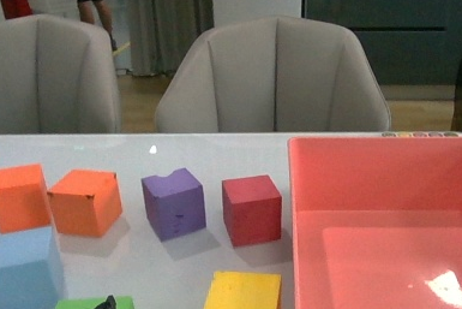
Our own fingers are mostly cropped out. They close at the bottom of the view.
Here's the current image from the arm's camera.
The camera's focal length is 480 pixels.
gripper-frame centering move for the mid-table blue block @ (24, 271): left: 9 in; down: 8 in
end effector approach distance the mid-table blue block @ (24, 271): 11 in
